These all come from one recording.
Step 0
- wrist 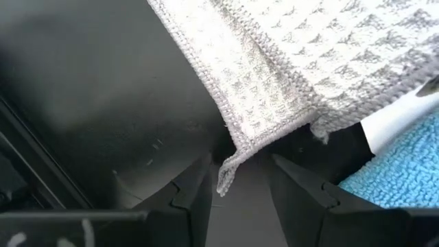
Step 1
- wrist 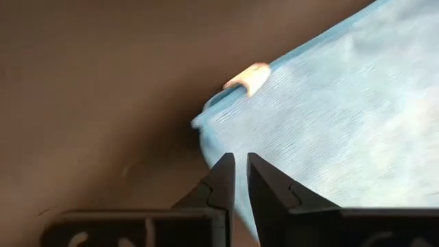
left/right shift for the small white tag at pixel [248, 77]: right by 8 mm
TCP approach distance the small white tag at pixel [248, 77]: 52 mm
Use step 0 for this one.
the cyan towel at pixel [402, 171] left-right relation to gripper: right
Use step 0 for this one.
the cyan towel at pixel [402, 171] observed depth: 89 mm
